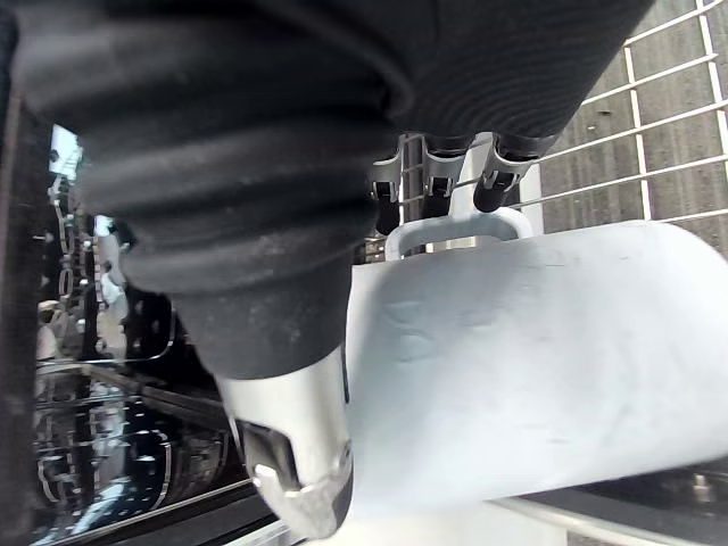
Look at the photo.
Which is farther out, the surface at (371, 222) or the surface at (555, 266)?
Answer:
the surface at (555, 266)
Under 0.2 m from the camera, the surface at (521, 259)?
Answer:
yep
Depth estimate for the surface at (619, 256), please.
Answer:
about 0.102 m
